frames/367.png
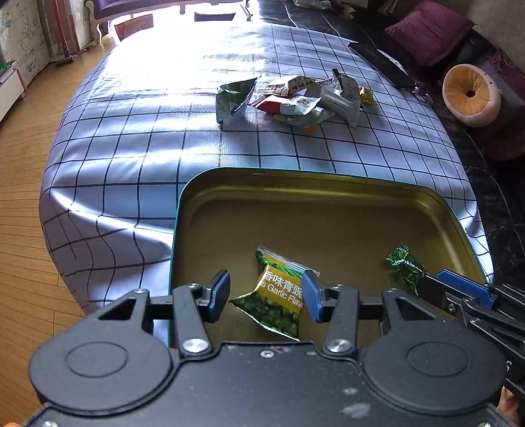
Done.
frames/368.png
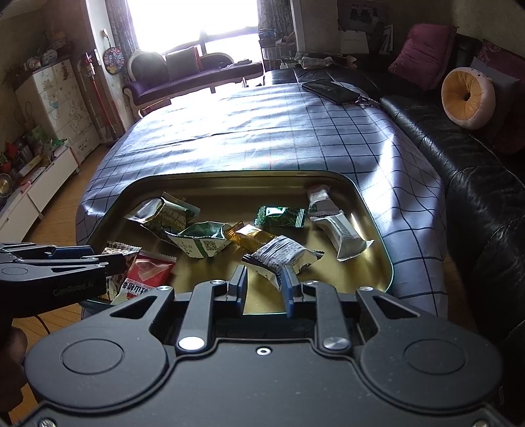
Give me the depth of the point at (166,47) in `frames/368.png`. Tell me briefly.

The depth of the point at (166,47) in `frames/368.png` is 251.2 centimetres.

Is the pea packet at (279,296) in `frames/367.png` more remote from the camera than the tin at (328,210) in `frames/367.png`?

no

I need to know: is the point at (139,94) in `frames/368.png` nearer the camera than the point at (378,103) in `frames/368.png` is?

no

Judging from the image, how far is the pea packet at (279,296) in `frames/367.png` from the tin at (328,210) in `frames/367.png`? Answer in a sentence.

The segment joining the pea packet at (279,296) in `frames/367.png` and the tin at (328,210) in `frames/367.png` has a length of 11.3 centimetres.

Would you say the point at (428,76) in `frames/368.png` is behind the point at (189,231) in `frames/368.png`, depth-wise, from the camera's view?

yes

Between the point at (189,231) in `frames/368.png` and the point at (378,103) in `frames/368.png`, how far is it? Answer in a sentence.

The point at (189,231) in `frames/368.png` lies at a distance from the point at (378,103) in `frames/368.png` of about 48.3 centimetres.

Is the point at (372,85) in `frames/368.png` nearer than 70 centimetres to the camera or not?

no

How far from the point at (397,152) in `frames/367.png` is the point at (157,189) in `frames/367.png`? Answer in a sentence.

Between the point at (157,189) in `frames/367.png` and the point at (397,152) in `frames/367.png`, the distance is 30.3 centimetres.

